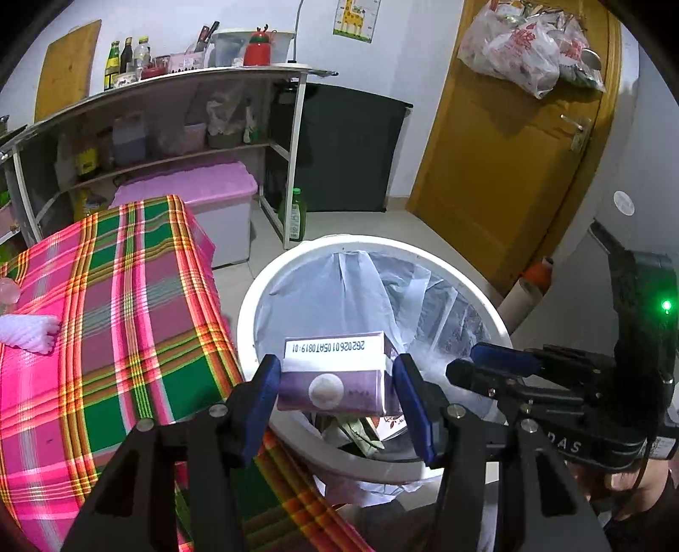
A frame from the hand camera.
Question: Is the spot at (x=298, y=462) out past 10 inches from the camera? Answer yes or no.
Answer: no

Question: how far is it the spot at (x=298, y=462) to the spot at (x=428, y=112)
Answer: It's about 62 inches.

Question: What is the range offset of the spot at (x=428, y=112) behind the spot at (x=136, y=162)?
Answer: by 17 inches

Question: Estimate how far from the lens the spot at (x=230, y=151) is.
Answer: The camera is 39 inches from the spot at (x=230, y=151).

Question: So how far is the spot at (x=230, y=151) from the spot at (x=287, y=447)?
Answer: It comes to 47 inches.

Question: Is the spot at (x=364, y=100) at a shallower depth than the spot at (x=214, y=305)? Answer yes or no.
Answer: no

